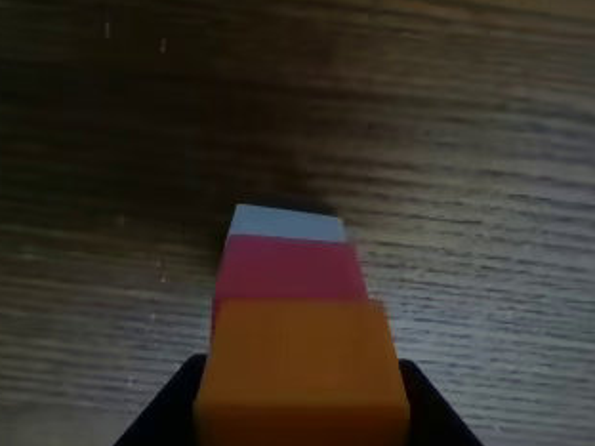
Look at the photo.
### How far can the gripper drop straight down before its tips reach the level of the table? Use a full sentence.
The tool tip's height over the table is 59 mm.

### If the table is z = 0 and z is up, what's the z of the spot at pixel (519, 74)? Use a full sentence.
Relative to the table, the height of the spot at pixel (519, 74) is 0 mm.

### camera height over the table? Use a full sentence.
The lens's height over the table is 145 mm.

